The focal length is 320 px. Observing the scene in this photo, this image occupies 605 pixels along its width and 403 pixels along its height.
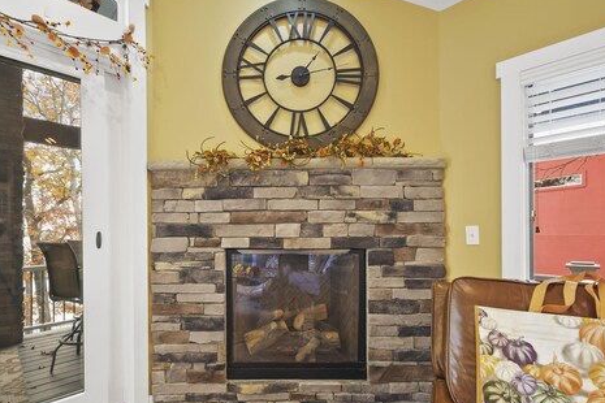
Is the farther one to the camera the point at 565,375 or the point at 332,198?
the point at 332,198

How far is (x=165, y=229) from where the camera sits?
1.83m

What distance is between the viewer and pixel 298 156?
190 cm

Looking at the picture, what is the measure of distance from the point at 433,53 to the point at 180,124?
1.65 m

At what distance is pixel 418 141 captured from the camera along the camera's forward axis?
207cm

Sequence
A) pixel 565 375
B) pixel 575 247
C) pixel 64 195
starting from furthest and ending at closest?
pixel 575 247 > pixel 64 195 > pixel 565 375

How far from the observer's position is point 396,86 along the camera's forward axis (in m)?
2.09

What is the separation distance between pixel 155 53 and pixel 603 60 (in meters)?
2.35

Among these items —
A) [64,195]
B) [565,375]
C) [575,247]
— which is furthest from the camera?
[575,247]

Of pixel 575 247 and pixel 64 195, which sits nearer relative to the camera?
pixel 64 195

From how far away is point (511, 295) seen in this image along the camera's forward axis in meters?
1.13

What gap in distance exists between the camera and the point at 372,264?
1.90 m

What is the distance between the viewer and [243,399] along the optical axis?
70.9 inches

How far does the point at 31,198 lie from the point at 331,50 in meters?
1.88

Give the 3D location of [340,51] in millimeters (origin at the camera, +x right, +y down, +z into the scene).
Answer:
(229, -931, 2073)

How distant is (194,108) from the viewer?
1.97 m

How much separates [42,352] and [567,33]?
316 cm

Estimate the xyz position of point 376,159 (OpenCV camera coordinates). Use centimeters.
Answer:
(43, -24, 190)

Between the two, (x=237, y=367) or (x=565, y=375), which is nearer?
(x=565, y=375)

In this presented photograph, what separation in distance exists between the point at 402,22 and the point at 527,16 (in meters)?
0.66

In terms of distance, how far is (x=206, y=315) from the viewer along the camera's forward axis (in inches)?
71.7

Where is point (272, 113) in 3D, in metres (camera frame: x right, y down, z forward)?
(-0.19, -0.54, 2.02)

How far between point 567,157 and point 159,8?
97.5 inches
